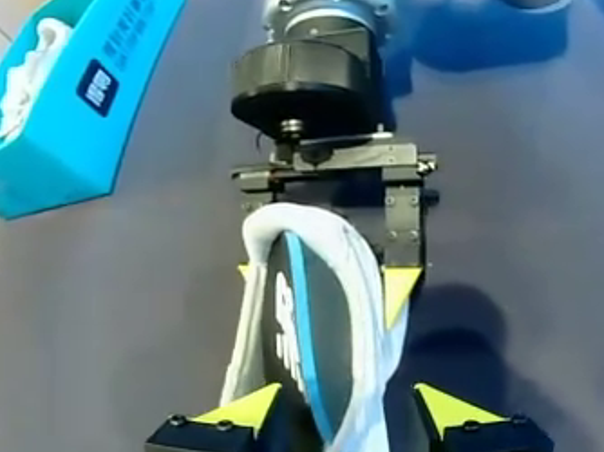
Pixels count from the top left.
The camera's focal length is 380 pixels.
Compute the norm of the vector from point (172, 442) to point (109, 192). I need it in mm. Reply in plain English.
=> They're about 391 millimetres apart.
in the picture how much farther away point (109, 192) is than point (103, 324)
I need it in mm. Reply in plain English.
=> 61 millimetres, approximately.
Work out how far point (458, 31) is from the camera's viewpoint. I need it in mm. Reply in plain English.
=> That's 330 millimetres.
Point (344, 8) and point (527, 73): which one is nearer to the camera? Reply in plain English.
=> Looks like point (344, 8).
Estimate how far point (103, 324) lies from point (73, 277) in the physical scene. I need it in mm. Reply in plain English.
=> Just about 85 millimetres.
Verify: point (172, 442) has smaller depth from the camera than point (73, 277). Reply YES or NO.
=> YES
